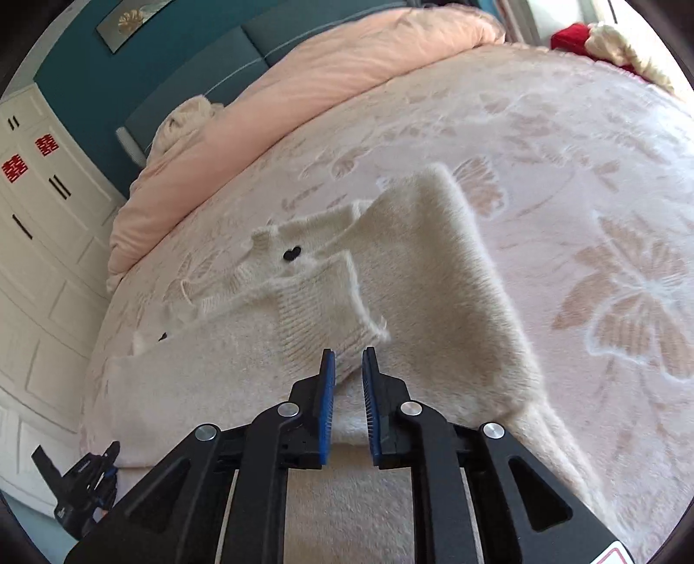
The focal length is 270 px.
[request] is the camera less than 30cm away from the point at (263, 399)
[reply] yes
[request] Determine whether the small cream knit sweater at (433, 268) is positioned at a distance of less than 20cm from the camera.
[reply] yes
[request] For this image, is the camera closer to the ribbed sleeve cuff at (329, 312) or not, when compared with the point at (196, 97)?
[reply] yes
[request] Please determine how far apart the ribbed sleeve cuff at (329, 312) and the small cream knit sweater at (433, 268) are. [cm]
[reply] Straight line: 6.7cm.
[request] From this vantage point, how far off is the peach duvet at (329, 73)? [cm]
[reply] It's roughly 56.2cm from the lens.
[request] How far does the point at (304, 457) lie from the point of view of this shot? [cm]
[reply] It's about 6.5cm away.
